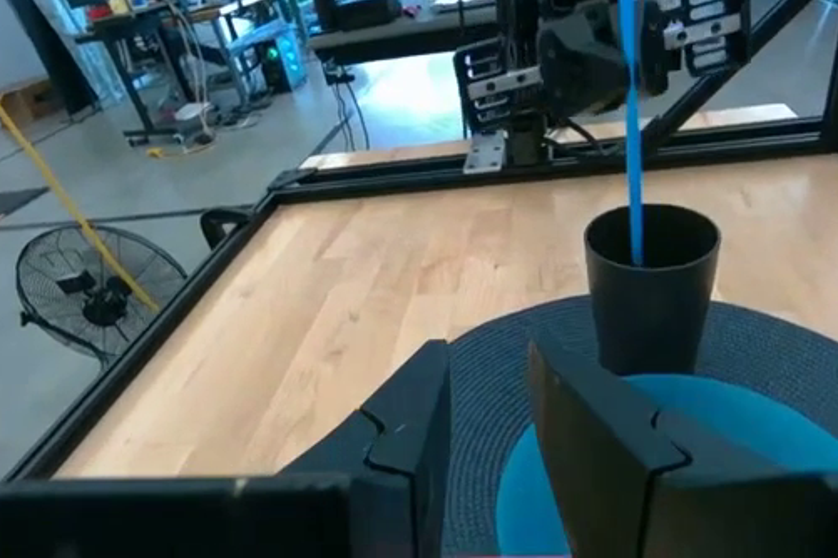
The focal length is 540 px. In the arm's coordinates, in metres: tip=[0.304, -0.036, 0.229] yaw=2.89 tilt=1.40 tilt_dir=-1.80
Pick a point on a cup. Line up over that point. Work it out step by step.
Cup: at (653, 283)
Going straight down, the gripper lands: below the picture
Offset right in the picture ≈ 0.095 m
Offset up in the picture ≈ 0.165 m
Picture right, in the arm's axes = (cos(yaw), sin(yaw)) = (cos(2.89), sin(2.89)) = (-0.969, 0.249)
Picture up, in the arm's axes = (-sin(yaw), cos(yaw)) = (-0.249, -0.969)
Move = offset right × picture right + offset up × picture up = 0.095 × (-0.969, 0.249) + 0.165 × (-0.249, -0.969) = (-0.133, -0.136) m
Target = tip + move = (0.304, -0.036) + (-0.133, -0.136) = (0.171, -0.172) m
Distance to move = √((-0.133)² + (-0.136)²) = 0.190 m
Lined up before the move (within 0.02 m)? 0.190 ≥ 0.02, so no
